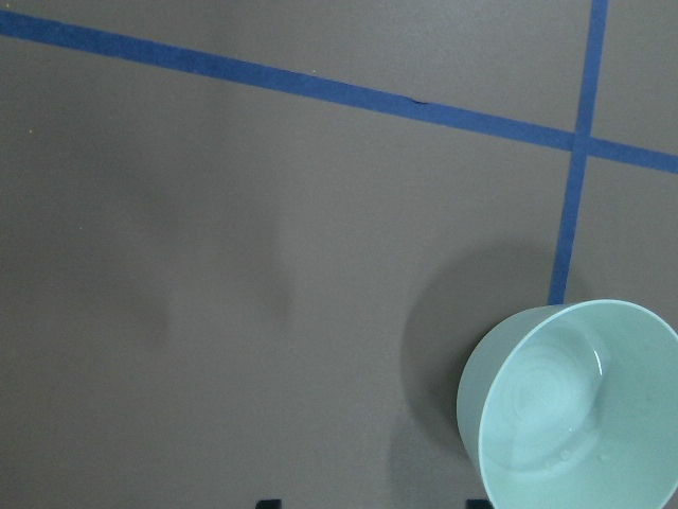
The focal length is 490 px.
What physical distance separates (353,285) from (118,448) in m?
0.133

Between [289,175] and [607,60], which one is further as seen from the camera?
[607,60]

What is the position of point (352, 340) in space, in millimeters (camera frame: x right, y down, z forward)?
(7, 42, 246)

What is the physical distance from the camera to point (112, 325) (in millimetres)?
222

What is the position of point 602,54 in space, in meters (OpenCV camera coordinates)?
(0.142, -0.109, 0.264)

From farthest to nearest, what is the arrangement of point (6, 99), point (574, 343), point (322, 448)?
point (574, 343) > point (322, 448) > point (6, 99)

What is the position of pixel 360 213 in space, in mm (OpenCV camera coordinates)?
(11, -21, 242)

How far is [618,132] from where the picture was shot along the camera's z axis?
0.885 ft

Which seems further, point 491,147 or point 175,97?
point 491,147

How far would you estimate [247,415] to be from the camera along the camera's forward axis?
0.238 metres

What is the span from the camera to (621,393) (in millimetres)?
271

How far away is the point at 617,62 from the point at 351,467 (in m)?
0.258

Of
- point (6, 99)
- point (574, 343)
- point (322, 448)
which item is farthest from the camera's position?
point (574, 343)

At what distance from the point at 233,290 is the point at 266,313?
0.019 meters

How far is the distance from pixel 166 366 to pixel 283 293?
63 mm

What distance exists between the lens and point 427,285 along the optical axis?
25.2 cm

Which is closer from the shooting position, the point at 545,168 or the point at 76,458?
the point at 76,458

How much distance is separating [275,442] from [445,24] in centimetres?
22.2

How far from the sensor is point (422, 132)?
0.245 meters

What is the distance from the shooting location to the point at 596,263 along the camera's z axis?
27.4 cm

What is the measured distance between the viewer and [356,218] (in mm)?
241

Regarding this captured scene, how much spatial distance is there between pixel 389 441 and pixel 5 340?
0.611ft

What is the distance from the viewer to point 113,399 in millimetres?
224
